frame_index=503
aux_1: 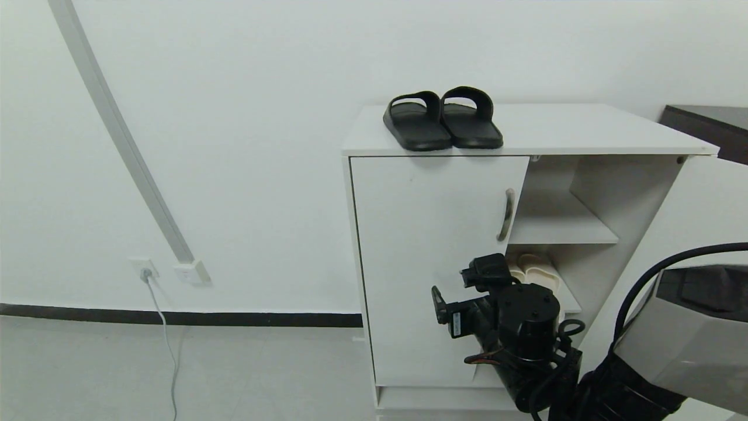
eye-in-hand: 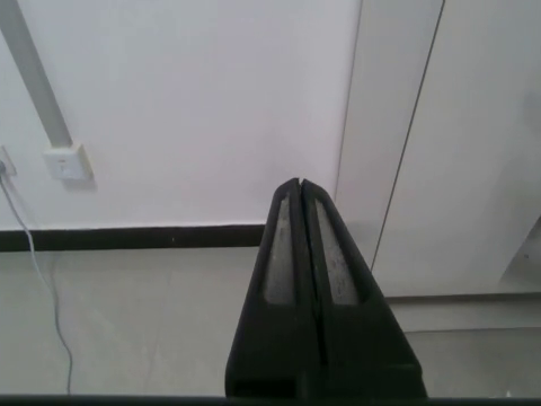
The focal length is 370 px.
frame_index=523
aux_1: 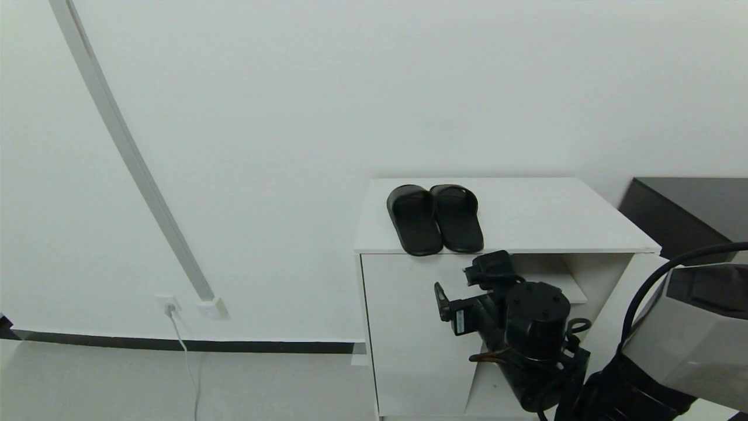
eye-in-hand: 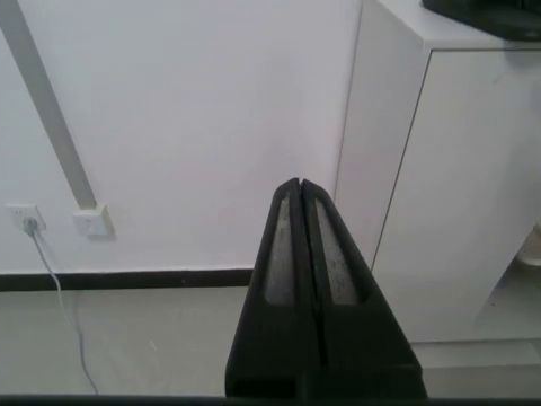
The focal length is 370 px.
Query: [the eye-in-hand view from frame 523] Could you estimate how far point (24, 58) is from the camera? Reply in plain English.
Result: Seen from the camera, point (24, 58) lies at a depth of 56.1cm.
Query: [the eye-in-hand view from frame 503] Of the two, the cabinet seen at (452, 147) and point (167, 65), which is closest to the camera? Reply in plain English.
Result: When the cabinet seen at (452, 147) and point (167, 65) are compared by distance to the camera, the closer is the cabinet seen at (452, 147).
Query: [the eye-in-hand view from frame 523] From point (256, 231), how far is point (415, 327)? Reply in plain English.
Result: The 3D distance between point (256, 231) and point (415, 327) comes to 37.7cm.
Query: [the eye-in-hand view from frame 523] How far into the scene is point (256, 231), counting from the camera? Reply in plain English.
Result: Point (256, 231) has a depth from the camera of 81.4cm.
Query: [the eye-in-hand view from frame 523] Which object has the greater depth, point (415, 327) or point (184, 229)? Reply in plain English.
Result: Ranking point (415, 327) and point (184, 229) by depth, the farther comes out as point (184, 229).
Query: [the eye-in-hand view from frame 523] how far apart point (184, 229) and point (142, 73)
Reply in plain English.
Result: The Euclidean distance from point (184, 229) to point (142, 73) measures 34.1cm.
